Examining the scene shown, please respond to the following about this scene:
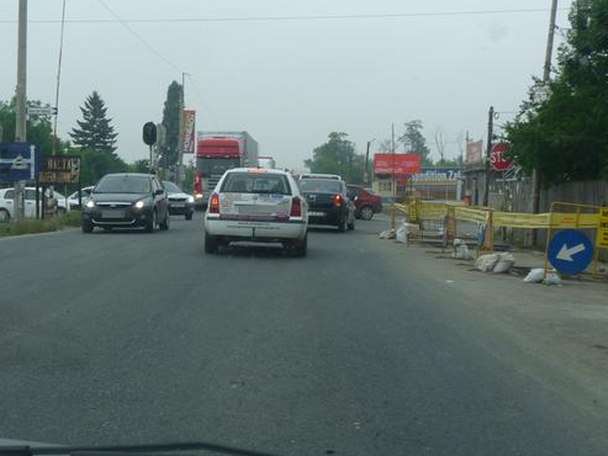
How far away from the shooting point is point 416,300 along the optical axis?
39.3 feet

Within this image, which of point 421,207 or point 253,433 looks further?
point 421,207

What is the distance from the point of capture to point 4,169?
2675 centimetres

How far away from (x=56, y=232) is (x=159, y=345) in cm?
1746

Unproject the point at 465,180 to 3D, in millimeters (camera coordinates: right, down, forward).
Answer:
(12160, -3584, 70917)

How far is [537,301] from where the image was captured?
1263 cm

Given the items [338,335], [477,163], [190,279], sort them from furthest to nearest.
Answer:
[477,163] > [190,279] > [338,335]

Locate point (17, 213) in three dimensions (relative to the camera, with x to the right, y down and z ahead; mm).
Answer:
(-8466, -417, 27343)

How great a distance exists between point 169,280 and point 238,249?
620cm

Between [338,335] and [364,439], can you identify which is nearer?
[364,439]

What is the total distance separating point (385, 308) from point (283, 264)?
5349mm

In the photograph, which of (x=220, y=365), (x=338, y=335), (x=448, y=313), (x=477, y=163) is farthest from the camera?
(x=477, y=163)

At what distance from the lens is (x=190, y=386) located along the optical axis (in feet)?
22.2

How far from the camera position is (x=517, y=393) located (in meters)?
6.93

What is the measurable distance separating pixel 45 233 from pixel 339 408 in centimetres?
1924

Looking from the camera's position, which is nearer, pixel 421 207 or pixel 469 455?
pixel 469 455

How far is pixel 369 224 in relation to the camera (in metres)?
36.3

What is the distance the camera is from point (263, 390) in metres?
6.74

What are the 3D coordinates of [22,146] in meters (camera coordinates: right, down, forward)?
(-8.20, -2.39, 26.91)

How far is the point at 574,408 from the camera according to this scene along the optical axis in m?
6.59

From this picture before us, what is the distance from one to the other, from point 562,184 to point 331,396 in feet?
58.5

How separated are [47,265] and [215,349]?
7158mm

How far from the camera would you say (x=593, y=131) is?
21.3 metres
